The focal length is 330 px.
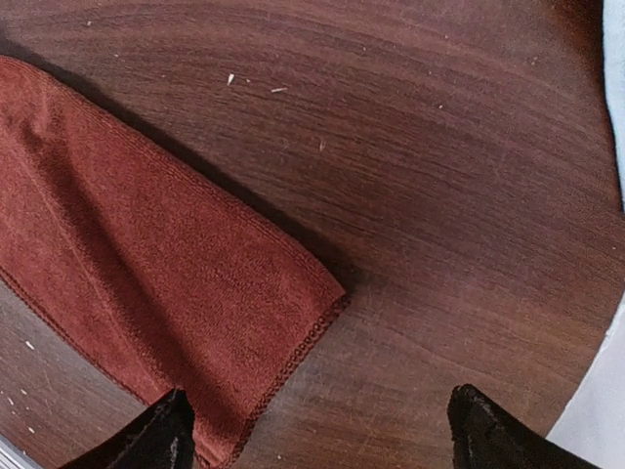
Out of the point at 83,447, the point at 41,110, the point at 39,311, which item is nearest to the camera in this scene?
the point at 41,110

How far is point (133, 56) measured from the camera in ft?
0.448

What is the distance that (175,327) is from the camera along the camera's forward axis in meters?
0.153

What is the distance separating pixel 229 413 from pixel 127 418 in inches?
3.48

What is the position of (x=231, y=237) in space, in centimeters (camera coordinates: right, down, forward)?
(-3.8, 0.2, 14.3)

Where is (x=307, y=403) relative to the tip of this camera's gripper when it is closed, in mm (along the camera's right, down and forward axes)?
(-7, 35, 67)

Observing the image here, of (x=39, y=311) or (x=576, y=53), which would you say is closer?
(x=576, y=53)

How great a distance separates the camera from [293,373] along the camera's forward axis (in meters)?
0.157

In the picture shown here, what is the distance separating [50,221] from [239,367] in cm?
14.1

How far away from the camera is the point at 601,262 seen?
0.137 m

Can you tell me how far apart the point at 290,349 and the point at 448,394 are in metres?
0.089

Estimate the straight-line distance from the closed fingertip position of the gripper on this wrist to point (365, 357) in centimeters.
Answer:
6.5

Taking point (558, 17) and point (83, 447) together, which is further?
point (83, 447)

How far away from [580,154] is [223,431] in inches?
9.24

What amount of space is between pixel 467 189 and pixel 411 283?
0.050 metres

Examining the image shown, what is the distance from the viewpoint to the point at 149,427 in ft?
0.217

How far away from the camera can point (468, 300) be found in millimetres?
145

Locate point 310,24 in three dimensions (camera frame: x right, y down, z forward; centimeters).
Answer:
(-0.3, -9.4, 13.0)

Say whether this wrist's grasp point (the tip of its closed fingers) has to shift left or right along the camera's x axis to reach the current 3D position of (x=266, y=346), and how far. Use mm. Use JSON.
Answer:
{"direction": "left", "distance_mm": 26}

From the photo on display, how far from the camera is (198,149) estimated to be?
0.142 meters

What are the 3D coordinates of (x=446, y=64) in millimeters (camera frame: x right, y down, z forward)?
(59, -76, 129)

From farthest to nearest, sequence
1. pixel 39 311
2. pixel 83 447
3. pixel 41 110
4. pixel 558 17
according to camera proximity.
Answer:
pixel 83 447 > pixel 39 311 > pixel 41 110 > pixel 558 17

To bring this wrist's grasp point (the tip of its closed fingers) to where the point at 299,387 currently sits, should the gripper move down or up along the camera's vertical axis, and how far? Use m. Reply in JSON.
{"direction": "down", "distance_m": 0.025}

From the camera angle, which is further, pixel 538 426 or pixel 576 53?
pixel 538 426

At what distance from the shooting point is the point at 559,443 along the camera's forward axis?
157 mm

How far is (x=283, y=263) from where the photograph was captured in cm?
14.3

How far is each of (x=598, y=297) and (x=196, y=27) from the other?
10.21 inches
